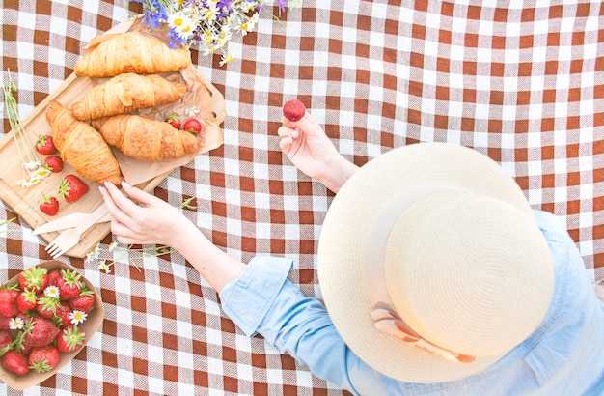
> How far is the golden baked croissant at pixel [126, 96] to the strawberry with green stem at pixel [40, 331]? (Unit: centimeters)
36.0 centimeters.
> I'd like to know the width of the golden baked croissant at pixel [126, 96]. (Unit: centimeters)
5.4 centimeters.
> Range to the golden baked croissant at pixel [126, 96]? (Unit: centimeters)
113.6 centimeters.
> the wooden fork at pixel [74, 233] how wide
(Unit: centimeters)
2.3 centimeters.
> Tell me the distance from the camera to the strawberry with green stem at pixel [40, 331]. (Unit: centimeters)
114.0 centimeters.
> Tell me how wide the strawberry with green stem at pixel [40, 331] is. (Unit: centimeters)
4.2 centimeters.
